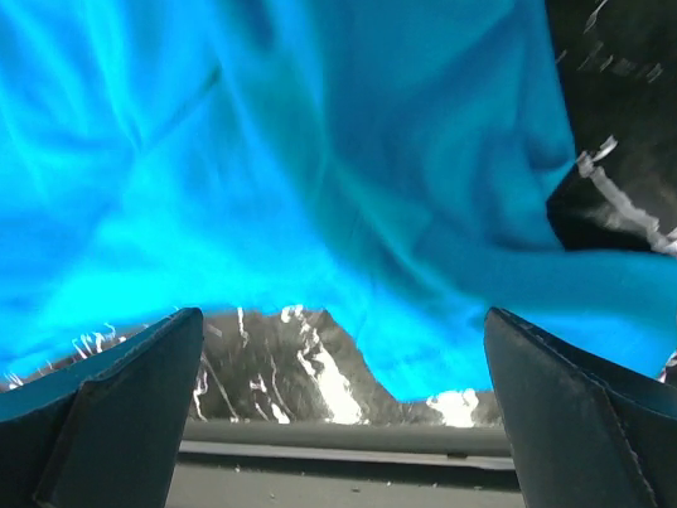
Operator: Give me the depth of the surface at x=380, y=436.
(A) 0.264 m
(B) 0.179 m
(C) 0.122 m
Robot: A
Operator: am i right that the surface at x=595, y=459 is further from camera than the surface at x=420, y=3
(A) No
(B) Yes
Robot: A
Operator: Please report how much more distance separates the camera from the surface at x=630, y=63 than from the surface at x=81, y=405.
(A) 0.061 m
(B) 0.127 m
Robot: A
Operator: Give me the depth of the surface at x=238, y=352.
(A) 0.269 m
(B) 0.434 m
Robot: A
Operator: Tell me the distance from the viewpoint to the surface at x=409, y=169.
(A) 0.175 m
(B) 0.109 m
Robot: A
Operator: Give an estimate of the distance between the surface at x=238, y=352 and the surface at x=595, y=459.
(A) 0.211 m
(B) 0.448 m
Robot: A
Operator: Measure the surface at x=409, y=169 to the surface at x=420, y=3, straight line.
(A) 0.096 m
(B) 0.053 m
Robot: B
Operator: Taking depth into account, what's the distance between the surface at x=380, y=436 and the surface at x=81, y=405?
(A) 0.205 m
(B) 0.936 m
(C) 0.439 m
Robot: A
